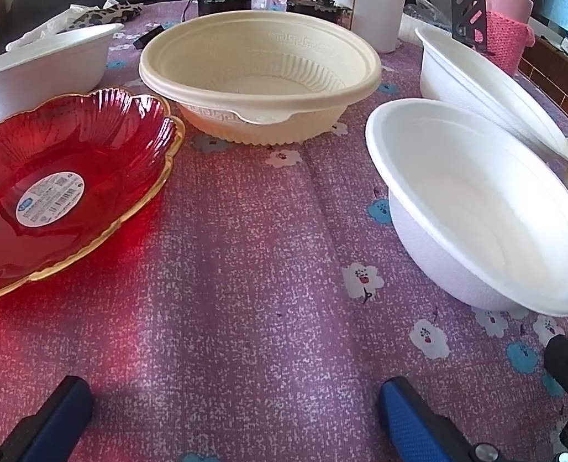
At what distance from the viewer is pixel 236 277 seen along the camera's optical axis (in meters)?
0.132

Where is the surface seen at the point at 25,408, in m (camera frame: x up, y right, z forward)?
(-0.062, -0.093, 0.084)

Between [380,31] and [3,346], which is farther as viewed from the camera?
[380,31]

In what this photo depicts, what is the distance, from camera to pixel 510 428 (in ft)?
0.331

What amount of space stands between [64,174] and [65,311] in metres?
0.097

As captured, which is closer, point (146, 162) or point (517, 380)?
point (517, 380)

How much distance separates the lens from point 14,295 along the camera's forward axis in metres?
0.113

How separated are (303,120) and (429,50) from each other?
0.114 metres

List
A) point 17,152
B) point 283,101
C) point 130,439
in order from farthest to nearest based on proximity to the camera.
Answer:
1. point 17,152
2. point 283,101
3. point 130,439

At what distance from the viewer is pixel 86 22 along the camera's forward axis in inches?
14.25

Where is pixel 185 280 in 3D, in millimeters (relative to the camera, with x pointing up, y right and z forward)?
(-19, -38, 128)

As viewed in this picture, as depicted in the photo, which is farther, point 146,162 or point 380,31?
point 380,31

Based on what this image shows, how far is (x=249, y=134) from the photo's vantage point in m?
0.169

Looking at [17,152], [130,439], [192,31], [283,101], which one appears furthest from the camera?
[192,31]

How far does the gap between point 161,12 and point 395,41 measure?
349 millimetres

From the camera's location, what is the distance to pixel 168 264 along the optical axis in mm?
132

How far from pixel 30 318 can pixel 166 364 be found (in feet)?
0.213

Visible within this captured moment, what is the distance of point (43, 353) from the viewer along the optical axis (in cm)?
9.9

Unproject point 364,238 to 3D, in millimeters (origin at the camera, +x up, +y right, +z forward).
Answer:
(-3, 38, 157)

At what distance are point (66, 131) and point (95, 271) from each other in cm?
12.0

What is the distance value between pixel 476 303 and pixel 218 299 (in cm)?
10.6

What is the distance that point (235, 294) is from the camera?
12.7 cm

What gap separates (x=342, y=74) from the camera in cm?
21.4
